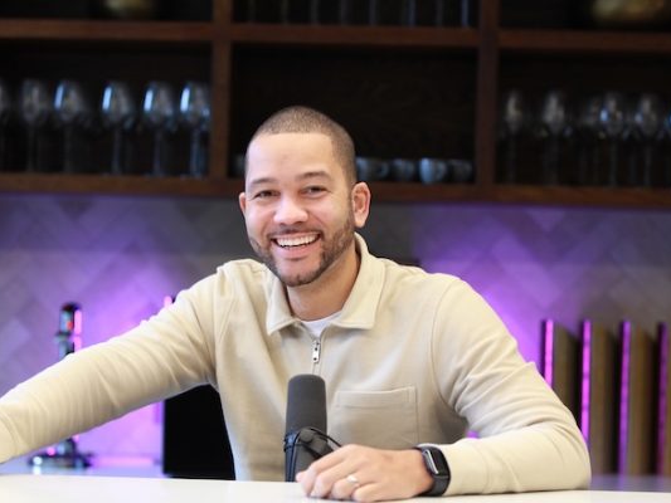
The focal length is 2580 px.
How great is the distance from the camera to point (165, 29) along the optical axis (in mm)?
5629

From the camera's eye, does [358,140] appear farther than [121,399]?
Yes

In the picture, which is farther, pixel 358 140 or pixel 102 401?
pixel 358 140

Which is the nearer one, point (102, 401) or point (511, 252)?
point (102, 401)

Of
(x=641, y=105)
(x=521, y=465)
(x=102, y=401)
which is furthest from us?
(x=641, y=105)

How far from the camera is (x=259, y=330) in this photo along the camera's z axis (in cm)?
387

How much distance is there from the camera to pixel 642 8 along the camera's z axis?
5644mm

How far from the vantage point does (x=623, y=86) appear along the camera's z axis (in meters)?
6.09

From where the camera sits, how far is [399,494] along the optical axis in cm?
277

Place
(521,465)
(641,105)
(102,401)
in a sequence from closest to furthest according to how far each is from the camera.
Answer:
(521,465) → (102,401) → (641,105)

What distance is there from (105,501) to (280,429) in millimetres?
1199

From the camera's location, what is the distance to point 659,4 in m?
5.65

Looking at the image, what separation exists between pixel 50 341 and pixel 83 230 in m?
0.28

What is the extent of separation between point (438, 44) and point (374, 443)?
201 cm

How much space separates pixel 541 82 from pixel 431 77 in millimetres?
262

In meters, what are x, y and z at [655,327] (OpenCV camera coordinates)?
(0.76, 0.18, 6.12)

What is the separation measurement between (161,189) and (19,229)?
2.49 feet

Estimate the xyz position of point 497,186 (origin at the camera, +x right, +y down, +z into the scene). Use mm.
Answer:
(349, -140, 5550)

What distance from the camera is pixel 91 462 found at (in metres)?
5.92

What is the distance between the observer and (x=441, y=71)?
240 inches

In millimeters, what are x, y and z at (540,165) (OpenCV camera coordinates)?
(486, -204, 6109)

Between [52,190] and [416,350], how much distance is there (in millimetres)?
2065

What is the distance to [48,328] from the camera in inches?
246
